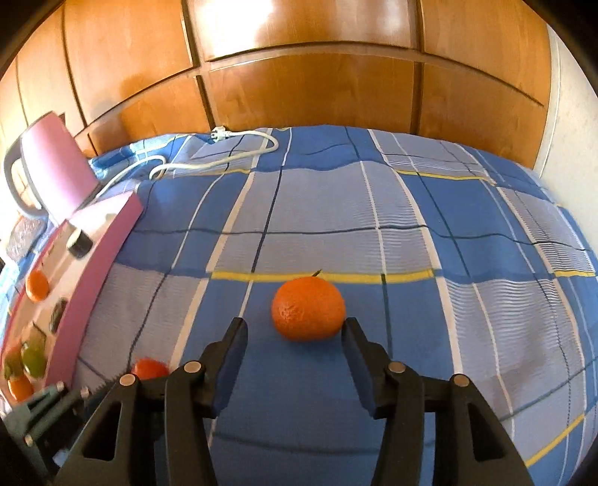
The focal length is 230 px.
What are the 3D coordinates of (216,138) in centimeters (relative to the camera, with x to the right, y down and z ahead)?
(-14.5, -22.9, 36.9)

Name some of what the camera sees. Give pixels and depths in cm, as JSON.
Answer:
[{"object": "loose orange", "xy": [308, 313], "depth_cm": 10.2}, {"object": "bed", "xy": [430, 232], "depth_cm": 16.2}]

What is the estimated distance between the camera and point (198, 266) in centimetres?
17.3

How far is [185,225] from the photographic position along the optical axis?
0.208 m

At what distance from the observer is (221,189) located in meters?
0.236

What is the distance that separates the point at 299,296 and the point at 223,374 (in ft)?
0.161

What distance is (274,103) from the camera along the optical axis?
1.089ft

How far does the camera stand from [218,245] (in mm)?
187

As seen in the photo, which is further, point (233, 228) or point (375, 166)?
point (375, 166)

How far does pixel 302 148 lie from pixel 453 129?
0.308 meters

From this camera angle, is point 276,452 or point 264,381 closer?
point 276,452

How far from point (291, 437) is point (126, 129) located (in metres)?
0.602

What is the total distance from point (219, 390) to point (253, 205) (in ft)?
0.591

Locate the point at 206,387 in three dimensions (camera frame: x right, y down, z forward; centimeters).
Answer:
(-2.9, 4.2, 6.3)

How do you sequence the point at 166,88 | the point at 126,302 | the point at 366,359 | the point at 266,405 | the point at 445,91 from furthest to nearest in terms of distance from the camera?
the point at 166,88 → the point at 445,91 → the point at 126,302 → the point at 266,405 → the point at 366,359

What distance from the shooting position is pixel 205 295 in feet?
0.504

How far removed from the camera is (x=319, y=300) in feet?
0.341

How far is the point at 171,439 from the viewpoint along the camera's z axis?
0.040 metres
